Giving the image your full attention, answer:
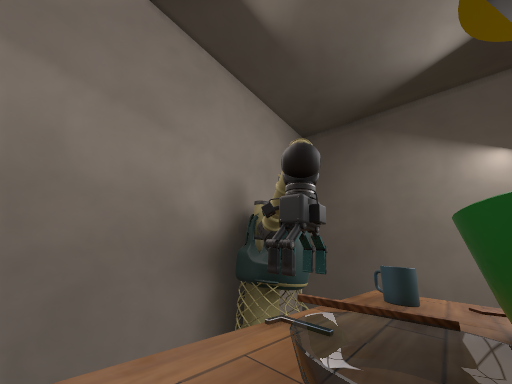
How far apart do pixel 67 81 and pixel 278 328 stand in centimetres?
128.2

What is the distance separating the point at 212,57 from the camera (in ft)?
5.410

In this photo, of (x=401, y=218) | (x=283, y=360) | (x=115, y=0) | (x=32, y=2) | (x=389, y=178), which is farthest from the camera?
(x=389, y=178)

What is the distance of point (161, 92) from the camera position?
127.8 cm

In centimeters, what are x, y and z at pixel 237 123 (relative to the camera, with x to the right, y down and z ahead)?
(-15.6, -57.6, 176.4)

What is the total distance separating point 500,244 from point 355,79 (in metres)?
1.835

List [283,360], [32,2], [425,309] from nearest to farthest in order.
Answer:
[283,360], [425,309], [32,2]

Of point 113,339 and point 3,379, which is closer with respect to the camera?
point 3,379

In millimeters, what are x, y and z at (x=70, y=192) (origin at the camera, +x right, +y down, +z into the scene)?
(-791, 2, 894)

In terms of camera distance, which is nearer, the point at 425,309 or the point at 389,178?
the point at 425,309

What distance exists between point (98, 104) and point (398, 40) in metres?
1.883

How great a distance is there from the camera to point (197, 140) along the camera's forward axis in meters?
1.430

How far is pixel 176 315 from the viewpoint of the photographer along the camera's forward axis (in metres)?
1.160

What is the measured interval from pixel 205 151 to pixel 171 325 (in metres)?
1.064

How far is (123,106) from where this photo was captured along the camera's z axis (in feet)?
3.616

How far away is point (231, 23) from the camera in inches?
55.07

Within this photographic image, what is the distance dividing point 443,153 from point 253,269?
5.813 feet

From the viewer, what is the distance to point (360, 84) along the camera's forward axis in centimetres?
180.5

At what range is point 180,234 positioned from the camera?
1.243 metres

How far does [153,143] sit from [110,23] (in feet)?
2.127

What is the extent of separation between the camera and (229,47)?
1563 mm

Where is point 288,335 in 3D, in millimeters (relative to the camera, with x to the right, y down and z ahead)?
(51, 225, 328)

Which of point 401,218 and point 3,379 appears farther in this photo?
point 401,218
